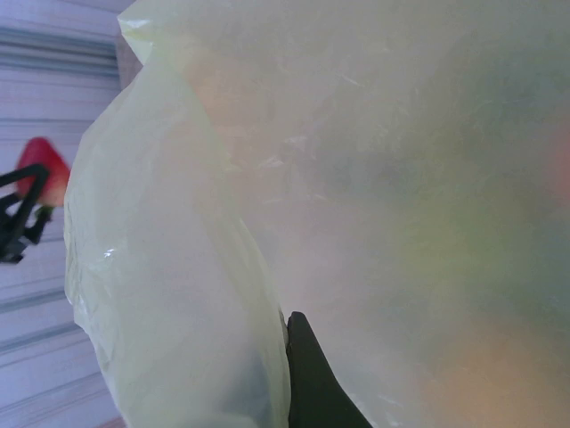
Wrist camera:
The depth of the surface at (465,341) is 21.4 cm.
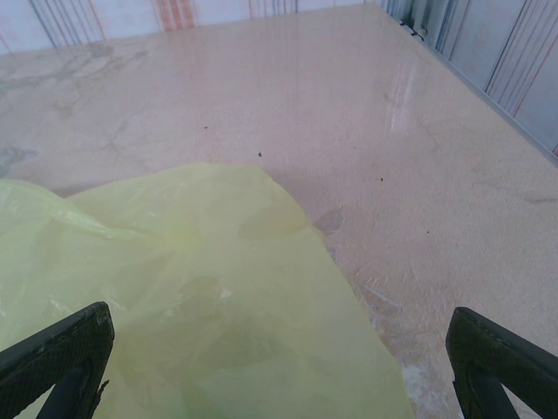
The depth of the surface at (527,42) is 29.8 cm.
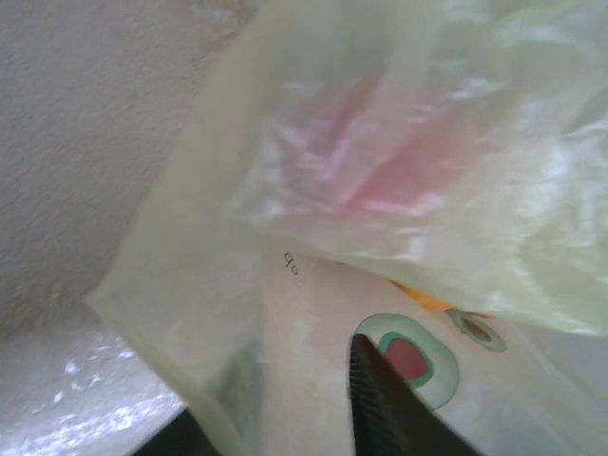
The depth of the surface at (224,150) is 15.0 cm.
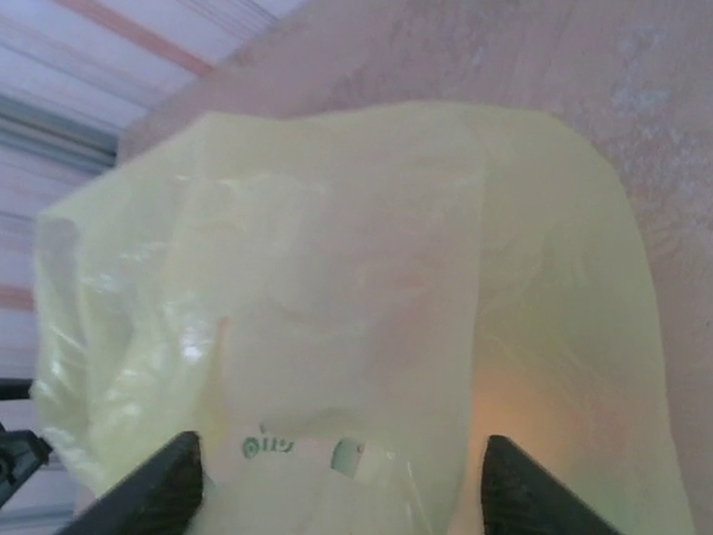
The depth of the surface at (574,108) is 35.4 cm.
